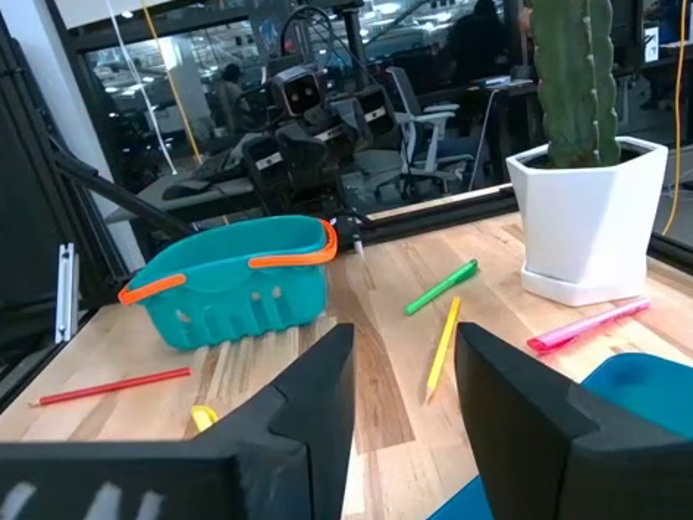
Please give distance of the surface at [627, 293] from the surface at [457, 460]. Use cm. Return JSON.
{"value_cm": 26.7}
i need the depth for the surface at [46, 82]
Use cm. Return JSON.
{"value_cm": 311.9}
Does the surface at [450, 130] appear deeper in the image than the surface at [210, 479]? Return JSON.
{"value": true}
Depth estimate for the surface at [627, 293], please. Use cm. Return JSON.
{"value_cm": 45.6}
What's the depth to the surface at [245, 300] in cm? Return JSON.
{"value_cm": 51.2}
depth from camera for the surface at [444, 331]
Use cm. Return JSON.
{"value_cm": 46.5}
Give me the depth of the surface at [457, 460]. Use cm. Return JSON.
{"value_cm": 31.6}
